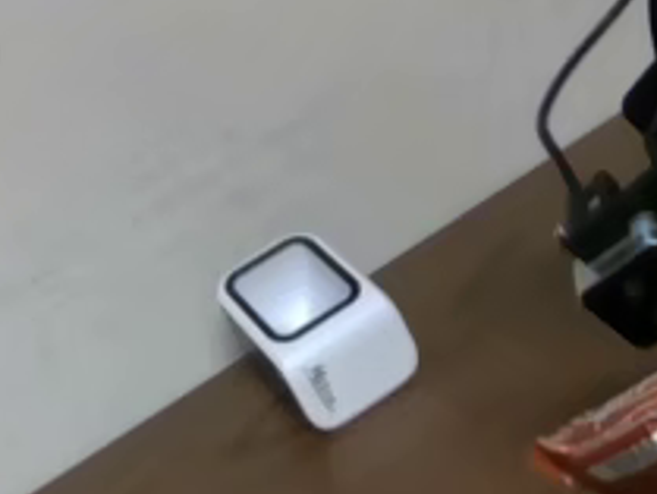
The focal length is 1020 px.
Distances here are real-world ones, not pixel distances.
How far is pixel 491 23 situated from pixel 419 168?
0.410 ft

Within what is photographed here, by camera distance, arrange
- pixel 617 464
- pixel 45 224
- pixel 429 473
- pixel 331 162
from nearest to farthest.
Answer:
pixel 617 464 → pixel 429 473 → pixel 45 224 → pixel 331 162

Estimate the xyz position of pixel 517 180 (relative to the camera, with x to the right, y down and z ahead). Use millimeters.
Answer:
(154, -54, 866)

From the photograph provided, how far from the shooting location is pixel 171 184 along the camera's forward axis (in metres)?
0.725

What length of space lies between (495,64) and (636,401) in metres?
0.517

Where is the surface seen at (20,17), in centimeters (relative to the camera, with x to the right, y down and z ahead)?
(-20.0, -14.8, 64.9)

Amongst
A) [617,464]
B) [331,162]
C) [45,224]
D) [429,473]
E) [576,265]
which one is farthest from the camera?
[331,162]

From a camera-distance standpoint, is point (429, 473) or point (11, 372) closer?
point (429, 473)

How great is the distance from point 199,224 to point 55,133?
12.6 cm

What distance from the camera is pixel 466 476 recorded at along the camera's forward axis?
58.6 centimetres

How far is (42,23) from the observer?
0.657 metres

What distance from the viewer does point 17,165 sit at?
67.1 centimetres

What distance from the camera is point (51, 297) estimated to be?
0.704m

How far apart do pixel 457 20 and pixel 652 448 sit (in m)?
0.516

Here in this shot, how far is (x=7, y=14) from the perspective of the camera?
0.646m

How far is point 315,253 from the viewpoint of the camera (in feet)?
2.323

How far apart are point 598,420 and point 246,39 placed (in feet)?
1.458

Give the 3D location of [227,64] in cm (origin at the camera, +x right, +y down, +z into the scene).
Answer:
(-7.3, -12.8, 72.2)

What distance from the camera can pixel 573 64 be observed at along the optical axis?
0.832 metres

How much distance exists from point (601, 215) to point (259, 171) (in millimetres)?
388

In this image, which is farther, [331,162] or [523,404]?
[331,162]

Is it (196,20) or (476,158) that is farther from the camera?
(476,158)

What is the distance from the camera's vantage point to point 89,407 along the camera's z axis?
2.418 feet
